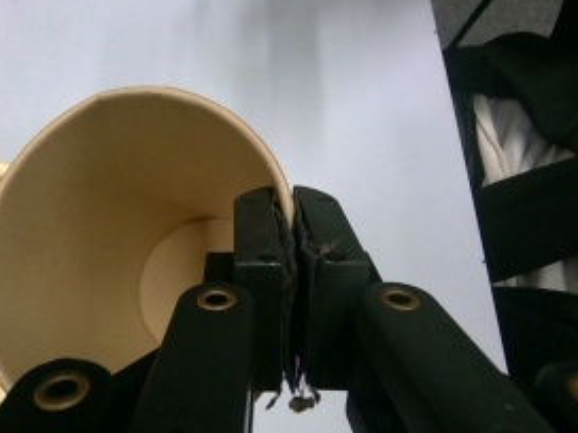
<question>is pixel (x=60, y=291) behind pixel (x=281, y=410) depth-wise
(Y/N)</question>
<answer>N</answer>
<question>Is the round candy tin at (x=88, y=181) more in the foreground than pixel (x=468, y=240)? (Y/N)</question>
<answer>I can't answer that: there isn't a round candy tin in the photo.</answer>
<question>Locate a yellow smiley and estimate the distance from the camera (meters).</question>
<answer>I'd need a view that shows the yellow smiley, and this one doesn't.</answer>
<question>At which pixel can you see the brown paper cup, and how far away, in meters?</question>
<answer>(x=107, y=245), 0.18 m</answer>
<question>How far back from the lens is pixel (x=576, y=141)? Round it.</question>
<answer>0.37 m</answer>
